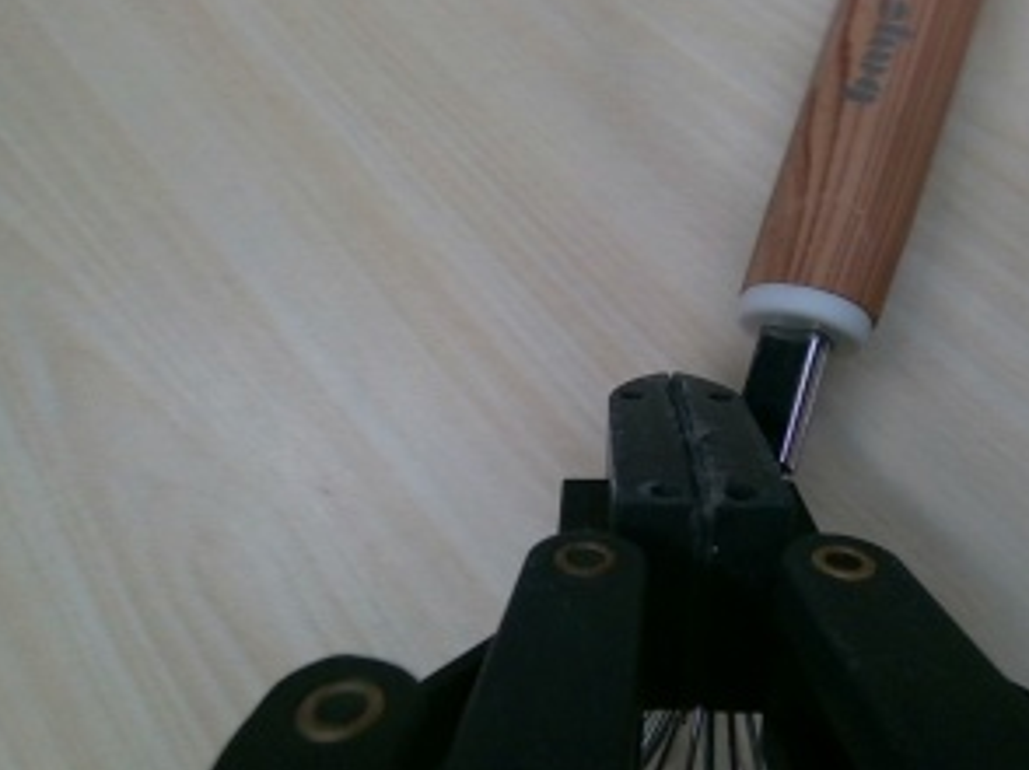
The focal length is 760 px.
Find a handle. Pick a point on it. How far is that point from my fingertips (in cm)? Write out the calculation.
Where the fingertips would meet: at (654, 422), depth ≈ 11.2 cm
Handle: at (838, 215), depth ≈ 11.3 cm
Forward = object depth - fingertip depth = 11.3 - 11.2 = 0.1 cm
Right of the fingertips ≈ 2.8 cm
Down from the fingertips ≈ -3.1 cm
Straight-line distance = √(forward² + right² + down²) = √(0.1² + 2.8² + (-3.1)²) = 4.2 cm
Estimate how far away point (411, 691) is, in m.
0.057
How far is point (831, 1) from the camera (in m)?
0.143
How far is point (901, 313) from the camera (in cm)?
12.8
